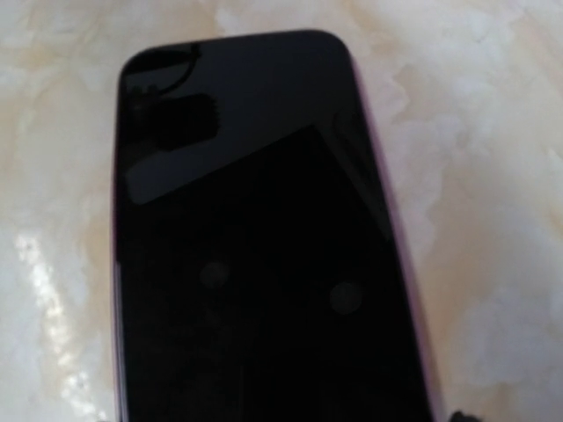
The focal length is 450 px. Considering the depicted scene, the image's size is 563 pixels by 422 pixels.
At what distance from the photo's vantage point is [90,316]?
11.0 centimetres

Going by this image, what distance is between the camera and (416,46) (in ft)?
0.471

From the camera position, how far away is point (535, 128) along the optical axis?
5.25 inches

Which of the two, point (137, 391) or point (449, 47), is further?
point (449, 47)

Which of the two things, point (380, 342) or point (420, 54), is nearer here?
point (380, 342)

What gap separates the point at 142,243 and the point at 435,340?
0.080m

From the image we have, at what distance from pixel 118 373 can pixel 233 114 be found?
0.248ft

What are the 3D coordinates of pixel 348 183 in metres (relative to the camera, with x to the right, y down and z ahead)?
(0.020, -0.008, 0.121)

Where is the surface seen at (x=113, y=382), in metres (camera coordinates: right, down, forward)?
(-0.041, 0.043, 0.104)

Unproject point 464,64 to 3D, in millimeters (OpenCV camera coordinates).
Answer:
(64, -50, 142)

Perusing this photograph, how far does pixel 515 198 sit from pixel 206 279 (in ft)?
0.303

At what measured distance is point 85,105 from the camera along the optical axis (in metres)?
0.133

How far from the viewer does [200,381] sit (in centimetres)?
10.3

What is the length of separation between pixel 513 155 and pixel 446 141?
0.023 m

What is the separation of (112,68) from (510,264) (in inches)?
5.36

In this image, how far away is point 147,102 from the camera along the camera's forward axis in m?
0.127

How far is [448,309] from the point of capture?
11.3 centimetres

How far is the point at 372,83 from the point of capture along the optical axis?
0.137 m

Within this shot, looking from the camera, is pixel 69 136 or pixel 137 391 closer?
pixel 137 391

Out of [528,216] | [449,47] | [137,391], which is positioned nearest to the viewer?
[137,391]

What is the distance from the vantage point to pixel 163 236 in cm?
11.4

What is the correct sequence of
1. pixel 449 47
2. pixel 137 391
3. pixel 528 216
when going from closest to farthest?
1. pixel 137 391
2. pixel 528 216
3. pixel 449 47

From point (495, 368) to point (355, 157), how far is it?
0.225 feet
